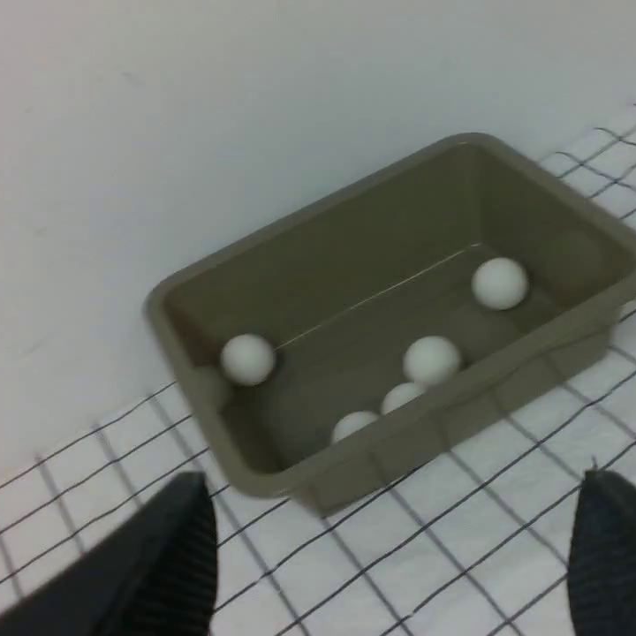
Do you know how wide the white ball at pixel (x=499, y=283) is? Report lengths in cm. Roughly 4.0 cm.
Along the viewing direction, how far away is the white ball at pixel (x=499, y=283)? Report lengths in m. The depth is 0.568 m.
